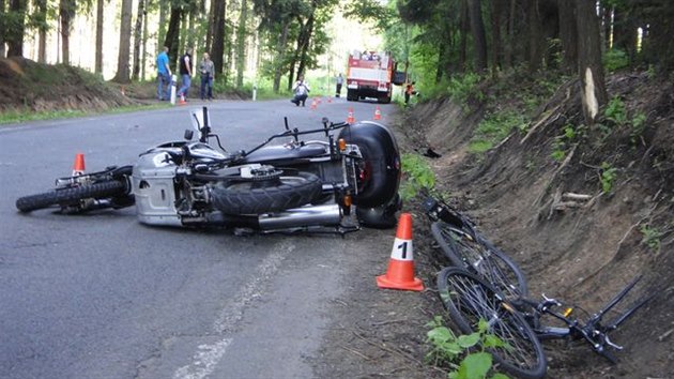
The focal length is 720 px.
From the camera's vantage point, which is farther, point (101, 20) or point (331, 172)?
point (101, 20)

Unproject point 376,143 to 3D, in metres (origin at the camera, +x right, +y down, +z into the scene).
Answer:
(0.42, -0.49, 7.81)

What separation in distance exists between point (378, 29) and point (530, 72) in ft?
141

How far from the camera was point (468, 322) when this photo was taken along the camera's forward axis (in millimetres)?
5363

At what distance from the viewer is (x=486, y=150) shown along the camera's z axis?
14062 millimetres

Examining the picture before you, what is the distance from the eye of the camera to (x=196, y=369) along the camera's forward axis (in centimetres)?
414

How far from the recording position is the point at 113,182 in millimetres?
8039

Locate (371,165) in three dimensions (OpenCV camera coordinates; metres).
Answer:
(0.38, -0.26, 7.76)

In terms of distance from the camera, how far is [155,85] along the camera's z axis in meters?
33.8

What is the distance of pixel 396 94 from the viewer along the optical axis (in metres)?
66.6

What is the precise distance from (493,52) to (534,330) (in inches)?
651

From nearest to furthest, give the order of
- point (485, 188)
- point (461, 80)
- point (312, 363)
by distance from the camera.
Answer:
point (312, 363), point (485, 188), point (461, 80)

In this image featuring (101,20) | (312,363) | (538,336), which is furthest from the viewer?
(101,20)

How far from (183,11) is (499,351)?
34673mm

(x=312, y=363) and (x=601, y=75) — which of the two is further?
(x=601, y=75)

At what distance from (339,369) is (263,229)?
318 centimetres

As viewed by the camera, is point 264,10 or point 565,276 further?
point 264,10

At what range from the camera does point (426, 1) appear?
2828 centimetres

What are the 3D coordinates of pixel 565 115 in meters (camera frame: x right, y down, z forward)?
(3.51, -1.14, 11.05)

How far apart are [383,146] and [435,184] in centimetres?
526

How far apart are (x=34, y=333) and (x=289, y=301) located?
180cm

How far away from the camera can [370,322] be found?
5.12 metres

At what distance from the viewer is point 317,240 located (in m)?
7.46
